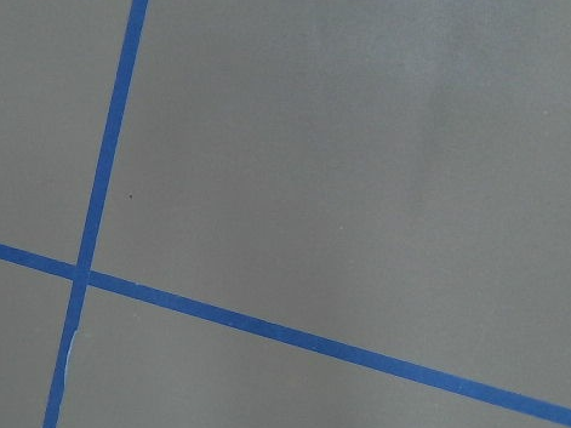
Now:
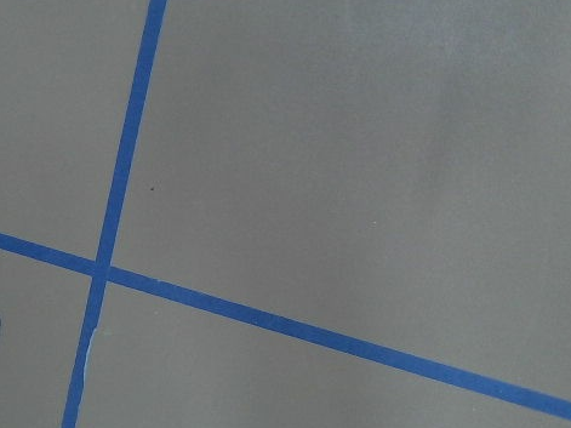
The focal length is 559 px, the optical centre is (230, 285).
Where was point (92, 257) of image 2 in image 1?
[73, 262]
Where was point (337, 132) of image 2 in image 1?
[305, 143]
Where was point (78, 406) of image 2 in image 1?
[58, 407]
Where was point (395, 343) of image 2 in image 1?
[362, 342]
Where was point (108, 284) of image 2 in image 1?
[88, 287]
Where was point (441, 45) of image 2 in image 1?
[400, 62]
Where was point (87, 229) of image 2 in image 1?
[68, 235]
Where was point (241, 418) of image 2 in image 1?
[217, 416]
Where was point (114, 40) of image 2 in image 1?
[94, 55]
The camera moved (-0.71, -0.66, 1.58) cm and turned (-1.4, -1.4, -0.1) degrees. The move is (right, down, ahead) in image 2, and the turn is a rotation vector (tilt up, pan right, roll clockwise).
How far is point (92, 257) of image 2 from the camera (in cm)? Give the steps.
In image 1: (73, 262)
Lens distortion: small
Without the rotation = (73, 262) rotated by (1.4, 1.4, 0.1) degrees = (87, 248)
Shift in y = 248 - 257 = -9 px, too small to triangulate
Depth: about 34.8 cm
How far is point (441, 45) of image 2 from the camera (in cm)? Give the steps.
In image 1: (400, 62)
Lens distortion: small
Without the rotation = (400, 62) rotated by (1.4, 1.4, 0.1) degrees = (417, 44)
Shift in x = 417 - 441 = -24 px
Pixels from centre = 417 - 230 = 187 px
Depth = (focal length * move right - pixels from centre * move ahead) / shift = (559 * (-0.71) - 187 * 1.58) / (-24) = (-396.89 - 295.46) / (-24) = -692.35 / (-24) = 28.8 cm
